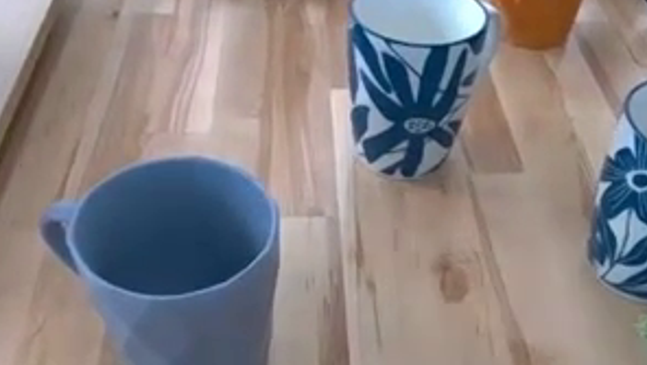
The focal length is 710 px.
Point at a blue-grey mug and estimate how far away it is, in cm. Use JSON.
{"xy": [167, 234], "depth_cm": 35.2}
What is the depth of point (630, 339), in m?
0.404
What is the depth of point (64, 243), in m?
0.330
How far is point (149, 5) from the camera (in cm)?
62.1
